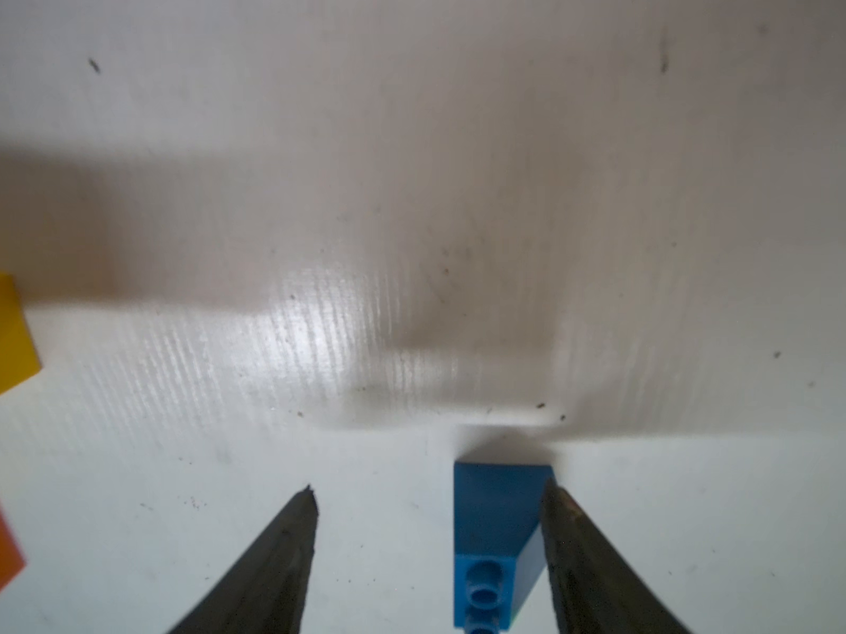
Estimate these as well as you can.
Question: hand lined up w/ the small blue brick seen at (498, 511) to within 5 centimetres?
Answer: Yes.

